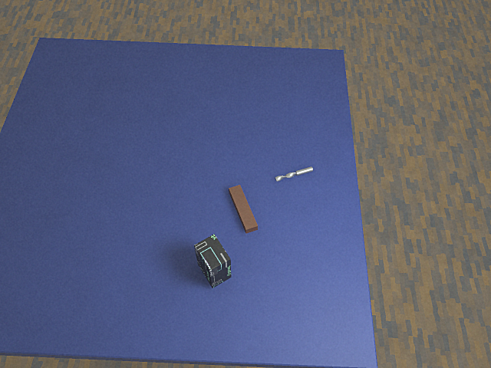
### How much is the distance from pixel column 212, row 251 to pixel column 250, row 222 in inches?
5

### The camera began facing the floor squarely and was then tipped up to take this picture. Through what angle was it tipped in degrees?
31

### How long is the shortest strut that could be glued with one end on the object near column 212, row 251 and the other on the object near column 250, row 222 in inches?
3

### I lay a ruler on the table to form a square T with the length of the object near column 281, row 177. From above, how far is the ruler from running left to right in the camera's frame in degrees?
69

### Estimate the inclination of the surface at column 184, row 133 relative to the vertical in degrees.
90

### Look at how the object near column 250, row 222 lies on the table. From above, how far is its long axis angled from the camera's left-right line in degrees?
69

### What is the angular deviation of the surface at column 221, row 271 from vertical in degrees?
0

